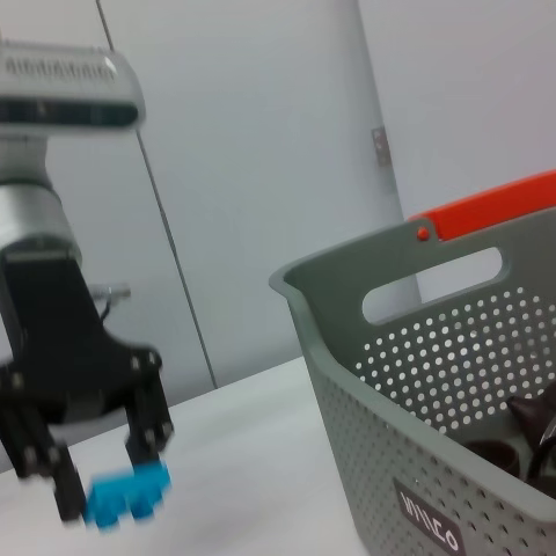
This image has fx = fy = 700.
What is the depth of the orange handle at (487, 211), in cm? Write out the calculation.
True span ≈ 2.4 cm
Endpoints: (482, 193), (492, 225)
Apparent span = √((492 − 482)² + (225 − 193)²) = 34 px
Depth = focal length × true span ÷ apparent span = 700 × 2.4 ÷ 34 = 49.4 cm
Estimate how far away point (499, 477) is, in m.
0.253
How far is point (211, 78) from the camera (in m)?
0.790
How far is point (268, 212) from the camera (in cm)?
83.5
